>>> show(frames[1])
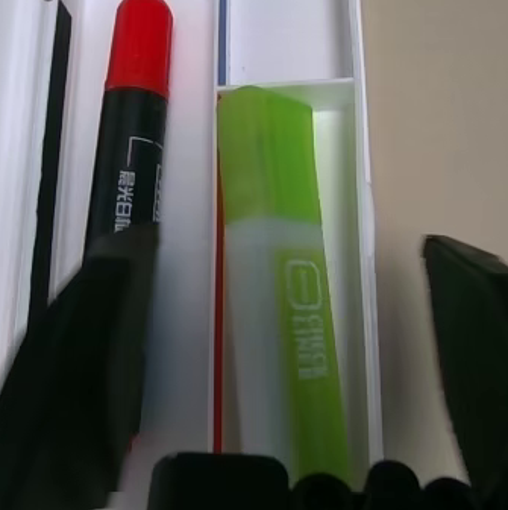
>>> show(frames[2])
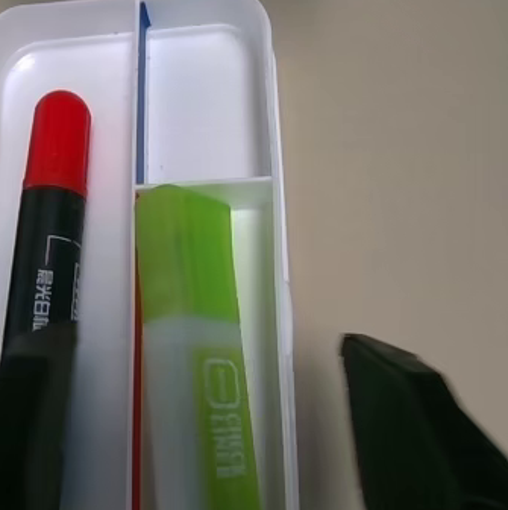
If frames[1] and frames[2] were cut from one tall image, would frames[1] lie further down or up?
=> Down
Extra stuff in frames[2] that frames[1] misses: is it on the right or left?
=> Right
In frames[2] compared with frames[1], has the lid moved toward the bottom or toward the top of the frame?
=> Toward the bottom
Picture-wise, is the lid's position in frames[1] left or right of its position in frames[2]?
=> Right
